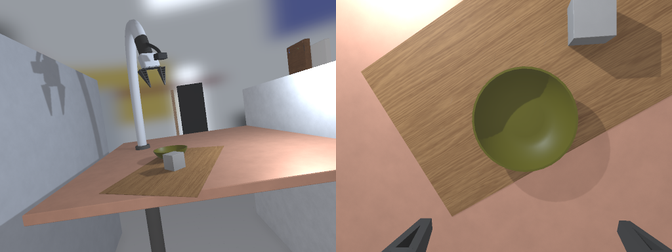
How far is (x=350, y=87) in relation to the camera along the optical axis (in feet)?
1.412

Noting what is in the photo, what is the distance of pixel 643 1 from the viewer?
370mm

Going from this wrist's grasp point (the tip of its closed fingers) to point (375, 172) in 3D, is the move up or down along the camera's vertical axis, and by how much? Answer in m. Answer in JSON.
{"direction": "down", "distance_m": 0.041}

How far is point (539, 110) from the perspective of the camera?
1.308 feet

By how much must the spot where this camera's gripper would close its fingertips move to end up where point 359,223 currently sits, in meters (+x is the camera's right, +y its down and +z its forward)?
(-0.261, 0.135, 0.360)

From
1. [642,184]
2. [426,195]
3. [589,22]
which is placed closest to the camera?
[589,22]

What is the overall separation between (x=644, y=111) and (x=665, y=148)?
0.064 metres

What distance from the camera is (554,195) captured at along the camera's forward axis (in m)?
0.418

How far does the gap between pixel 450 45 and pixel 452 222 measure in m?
0.290

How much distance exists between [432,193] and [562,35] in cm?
32.6

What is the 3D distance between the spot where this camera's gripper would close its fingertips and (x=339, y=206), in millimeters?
478

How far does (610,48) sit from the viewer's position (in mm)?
382

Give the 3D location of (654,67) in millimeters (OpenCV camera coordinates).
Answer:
(217, -85, 379)

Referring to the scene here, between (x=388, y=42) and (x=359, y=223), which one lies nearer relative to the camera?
(x=388, y=42)

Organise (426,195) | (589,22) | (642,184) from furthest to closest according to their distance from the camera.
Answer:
1. (426,195)
2. (642,184)
3. (589,22)

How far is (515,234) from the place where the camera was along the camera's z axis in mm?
432

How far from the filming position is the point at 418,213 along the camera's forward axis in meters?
0.445

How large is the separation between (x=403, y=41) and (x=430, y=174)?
218 mm

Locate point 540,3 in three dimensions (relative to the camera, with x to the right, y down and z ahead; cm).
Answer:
(5.4, -18.0, 38.4)

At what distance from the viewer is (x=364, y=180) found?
0.448 meters

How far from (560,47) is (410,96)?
9.72 inches

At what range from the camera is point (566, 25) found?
0.384 m

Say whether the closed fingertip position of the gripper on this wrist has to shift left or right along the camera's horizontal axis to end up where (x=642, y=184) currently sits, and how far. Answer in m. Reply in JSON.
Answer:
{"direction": "right", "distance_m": 0.205}

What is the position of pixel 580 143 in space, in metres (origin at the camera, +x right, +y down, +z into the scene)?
(0.117, 0.027, 0.403)

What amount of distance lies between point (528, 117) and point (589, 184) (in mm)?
143

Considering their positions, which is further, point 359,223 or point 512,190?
point 359,223

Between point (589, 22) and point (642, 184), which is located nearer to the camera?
point (589, 22)
